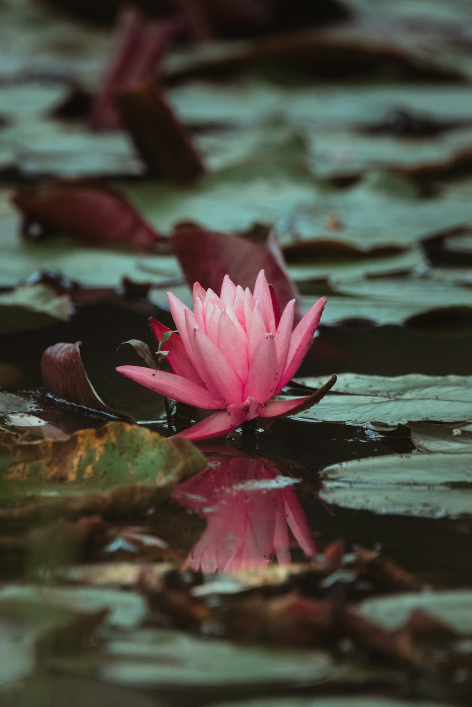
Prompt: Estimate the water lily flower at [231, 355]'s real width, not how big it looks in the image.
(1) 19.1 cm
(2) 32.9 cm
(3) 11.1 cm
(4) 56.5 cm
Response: (3)

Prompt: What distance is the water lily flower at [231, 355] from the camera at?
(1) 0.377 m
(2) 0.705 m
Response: (2)

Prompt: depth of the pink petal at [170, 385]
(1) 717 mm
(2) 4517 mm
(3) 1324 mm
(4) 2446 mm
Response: (1)

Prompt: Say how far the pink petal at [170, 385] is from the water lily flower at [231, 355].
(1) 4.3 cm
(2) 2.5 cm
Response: (1)

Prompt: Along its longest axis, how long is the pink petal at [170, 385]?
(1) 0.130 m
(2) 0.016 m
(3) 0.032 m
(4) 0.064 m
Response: (4)

